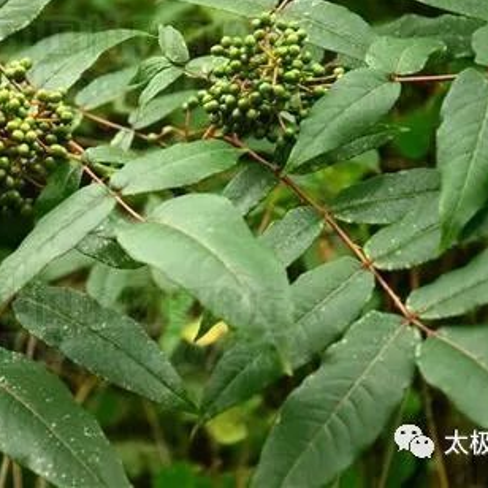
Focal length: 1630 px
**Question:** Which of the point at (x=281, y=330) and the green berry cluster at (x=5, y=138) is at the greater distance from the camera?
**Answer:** The green berry cluster at (x=5, y=138), I'd say.

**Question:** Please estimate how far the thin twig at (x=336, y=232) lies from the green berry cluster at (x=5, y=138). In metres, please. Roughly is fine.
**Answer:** It's about 0.14 metres.

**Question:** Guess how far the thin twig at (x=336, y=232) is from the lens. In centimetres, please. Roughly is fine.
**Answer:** Its depth is about 65 centimetres.

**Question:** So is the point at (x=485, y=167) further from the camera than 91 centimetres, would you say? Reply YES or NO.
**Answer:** NO

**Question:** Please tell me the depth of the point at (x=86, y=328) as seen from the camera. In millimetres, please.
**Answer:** It's 660 millimetres away.

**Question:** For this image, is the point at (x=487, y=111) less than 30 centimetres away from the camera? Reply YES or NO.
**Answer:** NO

